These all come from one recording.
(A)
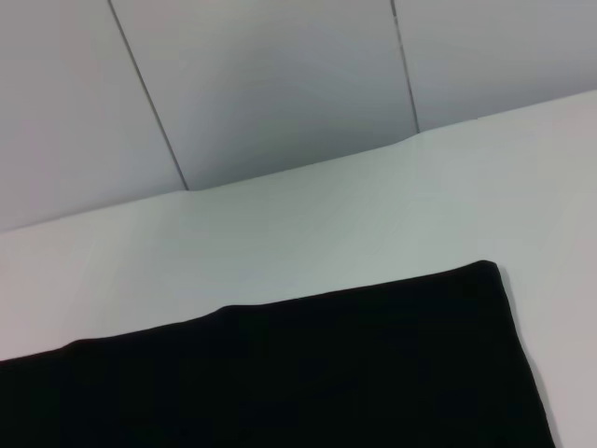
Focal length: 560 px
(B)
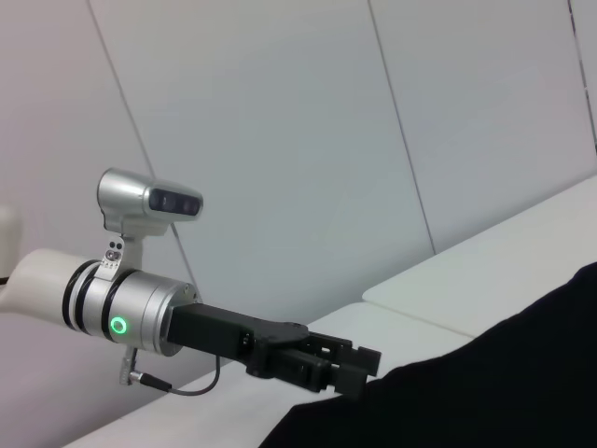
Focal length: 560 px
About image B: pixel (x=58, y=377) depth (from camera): 30 inches
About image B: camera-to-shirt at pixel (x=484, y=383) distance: 21 inches
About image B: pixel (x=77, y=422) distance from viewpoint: 31 inches
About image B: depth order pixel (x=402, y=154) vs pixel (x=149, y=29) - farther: Pixel (x=402, y=154)
